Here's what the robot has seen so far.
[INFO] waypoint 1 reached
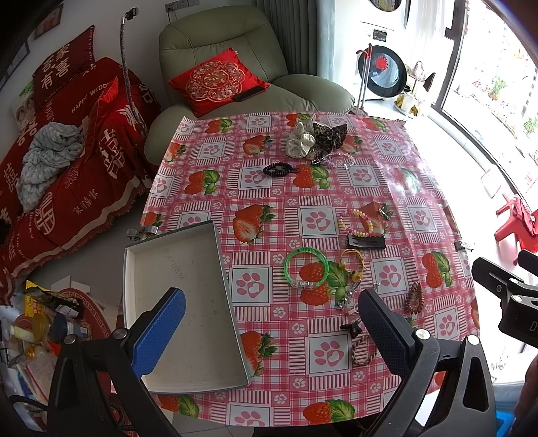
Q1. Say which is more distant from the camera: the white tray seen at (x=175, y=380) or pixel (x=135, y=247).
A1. pixel (x=135, y=247)

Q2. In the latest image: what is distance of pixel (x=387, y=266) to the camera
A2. about 341 mm

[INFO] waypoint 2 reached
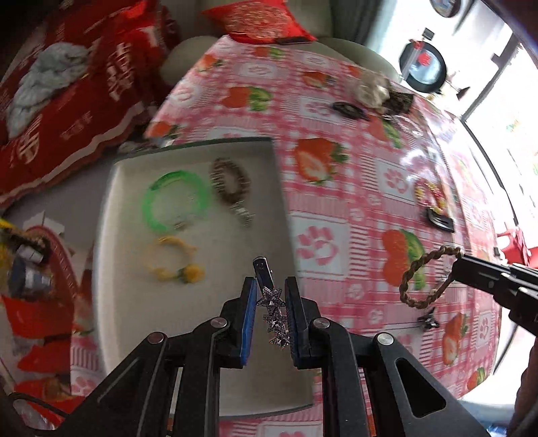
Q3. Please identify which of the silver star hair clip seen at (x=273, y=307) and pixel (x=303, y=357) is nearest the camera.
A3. pixel (x=303, y=357)

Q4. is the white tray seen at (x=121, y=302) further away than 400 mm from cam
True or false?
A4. false

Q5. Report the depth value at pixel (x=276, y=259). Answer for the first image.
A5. about 366 mm

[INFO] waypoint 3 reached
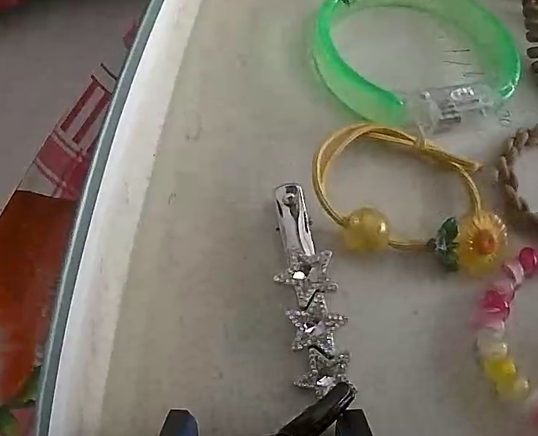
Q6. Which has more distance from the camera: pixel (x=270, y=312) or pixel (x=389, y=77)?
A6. pixel (x=389, y=77)

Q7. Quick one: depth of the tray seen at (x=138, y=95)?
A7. about 141 mm

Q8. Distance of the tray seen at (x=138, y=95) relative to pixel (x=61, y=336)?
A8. about 75 mm

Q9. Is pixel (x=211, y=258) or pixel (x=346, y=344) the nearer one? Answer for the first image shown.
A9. pixel (x=346, y=344)

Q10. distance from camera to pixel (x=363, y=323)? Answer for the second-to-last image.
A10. about 201 mm

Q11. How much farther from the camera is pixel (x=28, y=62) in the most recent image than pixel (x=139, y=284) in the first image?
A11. 548 mm

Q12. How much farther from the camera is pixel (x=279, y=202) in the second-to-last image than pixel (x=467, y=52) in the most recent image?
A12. 58 mm

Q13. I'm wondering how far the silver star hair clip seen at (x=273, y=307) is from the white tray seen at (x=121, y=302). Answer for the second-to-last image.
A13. about 180 mm

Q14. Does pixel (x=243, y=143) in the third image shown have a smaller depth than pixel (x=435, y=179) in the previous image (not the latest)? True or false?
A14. true

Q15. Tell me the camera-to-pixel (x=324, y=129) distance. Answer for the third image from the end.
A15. about 485 mm

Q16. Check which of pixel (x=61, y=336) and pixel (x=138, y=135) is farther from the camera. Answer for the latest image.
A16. pixel (x=138, y=135)

